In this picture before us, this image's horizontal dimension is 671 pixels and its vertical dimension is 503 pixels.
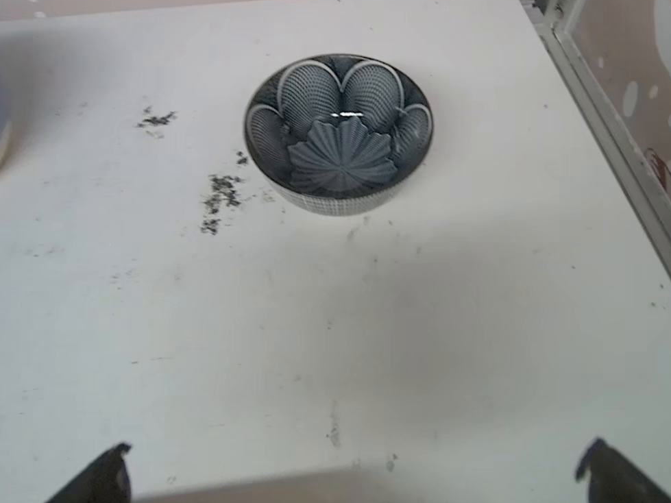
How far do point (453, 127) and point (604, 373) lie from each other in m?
0.19

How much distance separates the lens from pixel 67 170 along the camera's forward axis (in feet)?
1.12

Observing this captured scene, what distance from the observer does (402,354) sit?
26.9 centimetres

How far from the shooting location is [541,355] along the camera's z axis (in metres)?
0.27

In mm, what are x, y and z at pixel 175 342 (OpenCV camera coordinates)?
(-91, 48, 277)

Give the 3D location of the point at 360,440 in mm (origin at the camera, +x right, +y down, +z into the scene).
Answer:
(14, 91, 249)

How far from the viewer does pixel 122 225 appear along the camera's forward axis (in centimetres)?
31.6

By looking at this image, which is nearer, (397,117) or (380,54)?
(397,117)

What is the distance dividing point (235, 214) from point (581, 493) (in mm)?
247

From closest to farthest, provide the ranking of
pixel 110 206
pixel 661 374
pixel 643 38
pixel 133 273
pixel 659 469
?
pixel 659 469 < pixel 661 374 < pixel 133 273 < pixel 110 206 < pixel 643 38

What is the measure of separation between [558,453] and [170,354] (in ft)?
0.70

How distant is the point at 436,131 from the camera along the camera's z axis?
34.5 centimetres

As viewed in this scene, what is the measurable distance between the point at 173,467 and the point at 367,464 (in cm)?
9.7

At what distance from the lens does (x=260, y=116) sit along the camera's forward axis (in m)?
0.29

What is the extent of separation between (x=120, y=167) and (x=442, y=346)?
0.825 feet

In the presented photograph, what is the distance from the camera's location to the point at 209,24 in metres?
0.41

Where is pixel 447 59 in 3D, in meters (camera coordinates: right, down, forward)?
(0.098, -0.155, 0.382)

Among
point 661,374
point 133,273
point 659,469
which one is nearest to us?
point 659,469

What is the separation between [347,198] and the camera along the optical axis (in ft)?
0.81

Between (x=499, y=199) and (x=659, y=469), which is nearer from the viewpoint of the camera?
(x=659, y=469)

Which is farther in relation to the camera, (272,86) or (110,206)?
(110,206)

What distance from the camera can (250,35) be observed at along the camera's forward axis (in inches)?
15.92

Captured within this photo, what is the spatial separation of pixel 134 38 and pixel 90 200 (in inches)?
6.54
